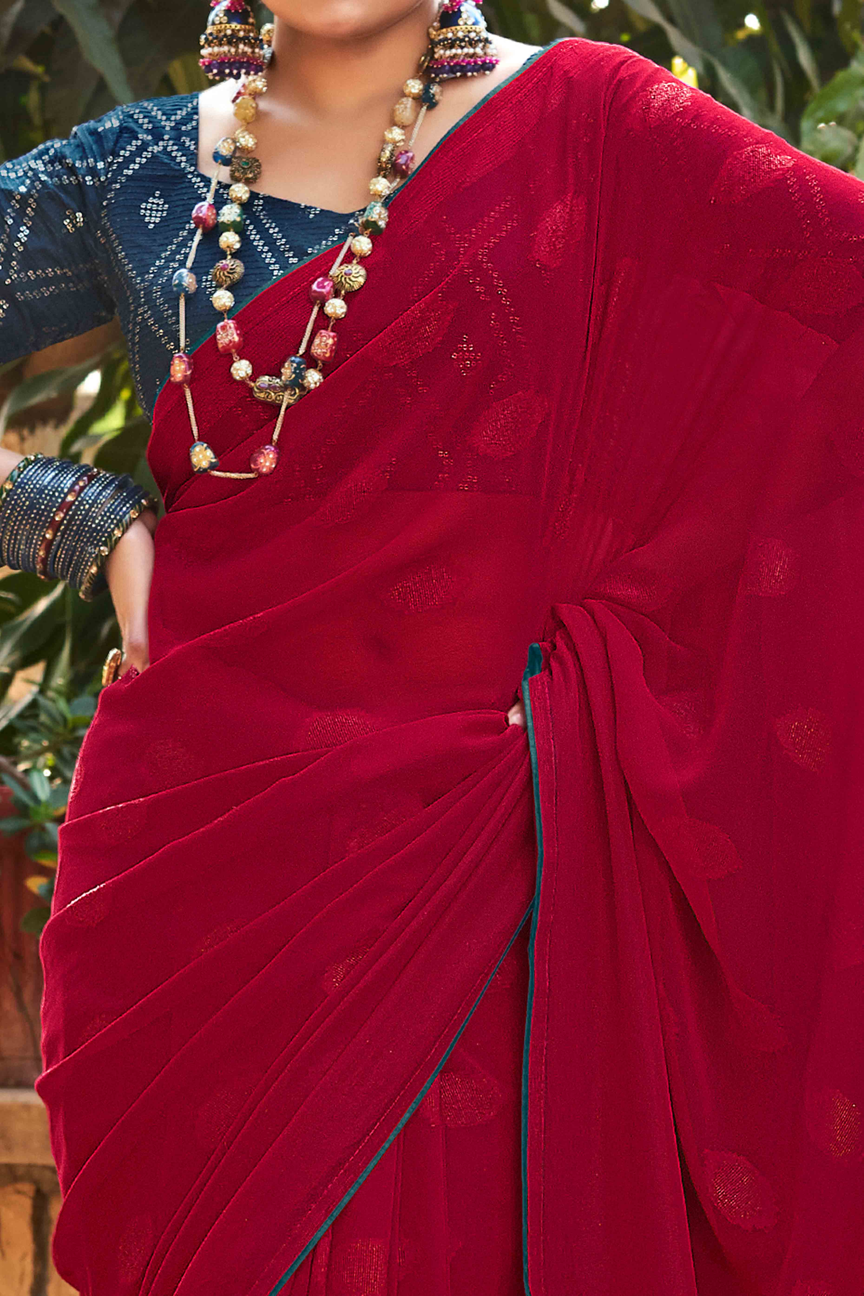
Looking at this picture, how long is the red bangle @ column 58, row 521, in cm? Just the number.
7.4
How far away does the beaded necklace @ column 320, row 289 sit from the point where this was shot, in cm? Just the number.
110.5
If I drew a straight line from the beaded necklace @ column 320, row 289 to the red bangle @ column 58, row 521, how long would it be, in cm? Just the number.
22.0
